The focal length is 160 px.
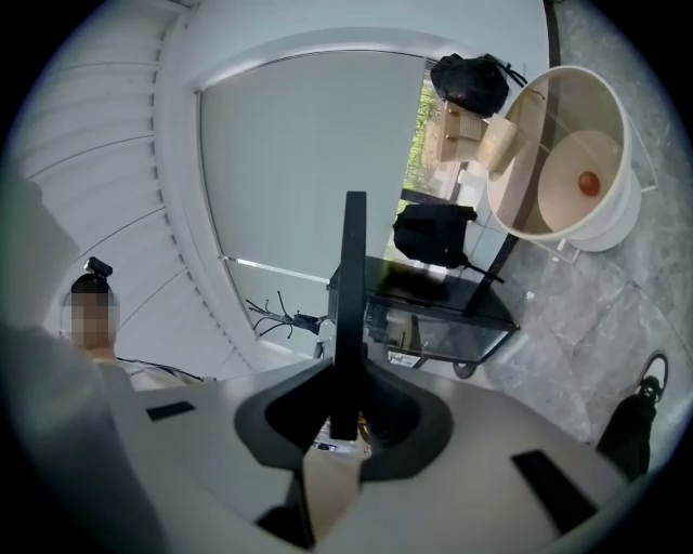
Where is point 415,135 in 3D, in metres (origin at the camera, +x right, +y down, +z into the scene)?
(0.418, -0.875, 0.783)

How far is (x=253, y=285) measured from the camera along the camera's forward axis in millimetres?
1816

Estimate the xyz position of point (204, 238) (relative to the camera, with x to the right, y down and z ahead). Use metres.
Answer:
(-1.583, -0.420, 1.433)

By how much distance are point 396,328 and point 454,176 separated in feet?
3.34

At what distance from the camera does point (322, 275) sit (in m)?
1.47

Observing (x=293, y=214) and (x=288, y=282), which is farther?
(x=288, y=282)

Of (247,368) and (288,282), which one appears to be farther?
(247,368)

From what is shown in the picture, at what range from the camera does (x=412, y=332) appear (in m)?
0.82

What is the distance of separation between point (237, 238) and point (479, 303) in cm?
204.7

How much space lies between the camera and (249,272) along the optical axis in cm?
169.9

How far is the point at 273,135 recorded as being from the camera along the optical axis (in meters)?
0.86

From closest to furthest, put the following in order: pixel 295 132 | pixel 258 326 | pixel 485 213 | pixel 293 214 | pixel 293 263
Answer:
1. pixel 485 213
2. pixel 295 132
3. pixel 293 214
4. pixel 293 263
5. pixel 258 326

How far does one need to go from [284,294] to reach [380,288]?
1.34 meters

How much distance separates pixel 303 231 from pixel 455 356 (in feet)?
4.53

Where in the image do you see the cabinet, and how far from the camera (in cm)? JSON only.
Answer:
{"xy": [433, 314], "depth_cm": 68.7}

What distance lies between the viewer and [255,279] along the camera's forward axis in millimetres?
1749

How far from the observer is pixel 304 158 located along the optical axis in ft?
3.04

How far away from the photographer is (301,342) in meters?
2.33

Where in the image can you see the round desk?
(623, 206)
